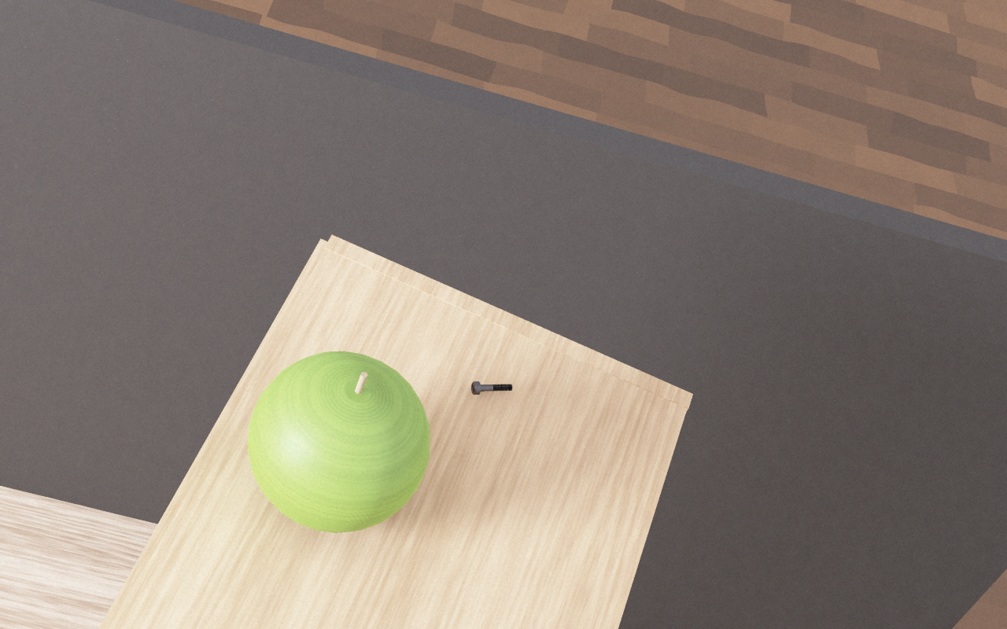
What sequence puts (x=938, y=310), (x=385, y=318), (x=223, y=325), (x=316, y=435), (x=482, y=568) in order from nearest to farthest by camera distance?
(x=316, y=435) → (x=482, y=568) → (x=385, y=318) → (x=938, y=310) → (x=223, y=325)

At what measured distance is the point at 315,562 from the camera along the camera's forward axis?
0.69 metres

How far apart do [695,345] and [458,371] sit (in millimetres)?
422

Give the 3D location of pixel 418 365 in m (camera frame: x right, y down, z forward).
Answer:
(-0.036, 0.022, 0.765)

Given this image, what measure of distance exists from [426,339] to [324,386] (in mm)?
119

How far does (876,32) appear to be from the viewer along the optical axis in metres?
3.35

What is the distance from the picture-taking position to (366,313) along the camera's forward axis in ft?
2.55

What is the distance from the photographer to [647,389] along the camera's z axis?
794mm

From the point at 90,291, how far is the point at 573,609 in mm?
577

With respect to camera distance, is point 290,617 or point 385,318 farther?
point 385,318

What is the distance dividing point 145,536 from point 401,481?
74.0 cm

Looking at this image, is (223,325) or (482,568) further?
(223,325)

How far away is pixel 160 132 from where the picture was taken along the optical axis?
1.07 meters

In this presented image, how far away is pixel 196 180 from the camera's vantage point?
109.8cm

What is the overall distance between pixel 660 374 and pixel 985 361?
0.21 metres

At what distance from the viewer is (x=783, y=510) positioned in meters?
1.29

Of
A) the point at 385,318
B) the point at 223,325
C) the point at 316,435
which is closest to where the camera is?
the point at 316,435

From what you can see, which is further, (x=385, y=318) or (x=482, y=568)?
(x=385, y=318)

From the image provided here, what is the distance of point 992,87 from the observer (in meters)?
3.34

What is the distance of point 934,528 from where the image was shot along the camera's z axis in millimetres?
1285

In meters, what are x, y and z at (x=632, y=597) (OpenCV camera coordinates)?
(0.100, 0.219, 1.384)

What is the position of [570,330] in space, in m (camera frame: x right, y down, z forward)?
(0.044, 0.010, 1.166)

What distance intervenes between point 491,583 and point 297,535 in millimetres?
78
